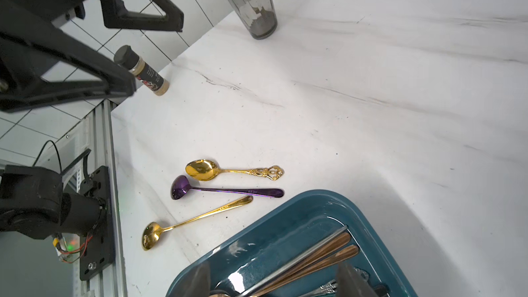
Question: how much left or right till im lined up with the purple handle
I need it in meters. Return JSON. Count right as positive.
Answer: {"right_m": 0.003}

Question: remaining end effector advance to the purple handle, in meters? Return JSON.
Answer: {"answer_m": 0.194}

